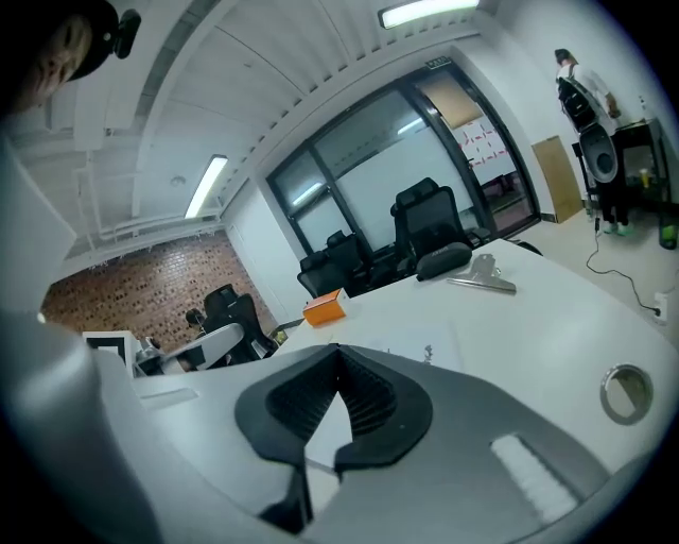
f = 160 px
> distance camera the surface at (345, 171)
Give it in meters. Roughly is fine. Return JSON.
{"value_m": 2.10}
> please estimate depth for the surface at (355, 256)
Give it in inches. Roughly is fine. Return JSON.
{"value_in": 84}
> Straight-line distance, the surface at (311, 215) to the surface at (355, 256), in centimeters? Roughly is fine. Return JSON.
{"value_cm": 102}
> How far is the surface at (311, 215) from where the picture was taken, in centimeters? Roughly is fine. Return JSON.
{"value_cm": 247}
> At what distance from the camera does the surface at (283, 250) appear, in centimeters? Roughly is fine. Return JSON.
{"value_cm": 246}
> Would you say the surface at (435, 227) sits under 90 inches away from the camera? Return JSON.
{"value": true}
